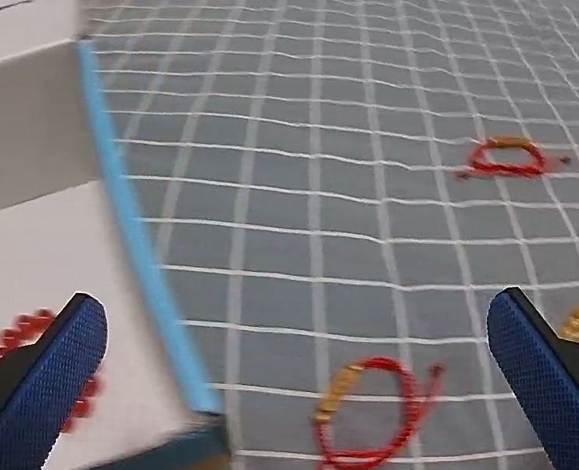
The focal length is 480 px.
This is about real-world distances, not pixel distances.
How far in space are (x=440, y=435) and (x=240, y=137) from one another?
0.26 meters

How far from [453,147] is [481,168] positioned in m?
0.03

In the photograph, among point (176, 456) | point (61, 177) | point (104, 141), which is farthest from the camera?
point (61, 177)

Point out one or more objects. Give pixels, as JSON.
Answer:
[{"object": "red bead bracelet", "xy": [19, 333]}]

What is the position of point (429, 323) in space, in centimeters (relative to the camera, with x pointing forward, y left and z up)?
(27.6, -8.3, -5.5)

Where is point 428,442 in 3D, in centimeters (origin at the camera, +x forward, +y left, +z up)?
(23.5, -7.4, -11.5)

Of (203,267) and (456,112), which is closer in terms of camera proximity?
(203,267)

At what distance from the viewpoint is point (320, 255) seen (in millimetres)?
301

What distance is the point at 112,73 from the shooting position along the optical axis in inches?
16.58

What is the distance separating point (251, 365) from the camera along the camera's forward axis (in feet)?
0.83

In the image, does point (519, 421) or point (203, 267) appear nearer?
point (519, 421)

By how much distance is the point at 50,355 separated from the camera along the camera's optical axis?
0.285ft

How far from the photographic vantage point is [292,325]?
0.887 feet

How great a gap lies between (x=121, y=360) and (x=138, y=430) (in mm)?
43

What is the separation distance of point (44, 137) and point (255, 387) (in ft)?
0.67

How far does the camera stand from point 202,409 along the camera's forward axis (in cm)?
13.5

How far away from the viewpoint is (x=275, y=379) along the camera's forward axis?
25.1cm

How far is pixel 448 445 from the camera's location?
0.765 feet
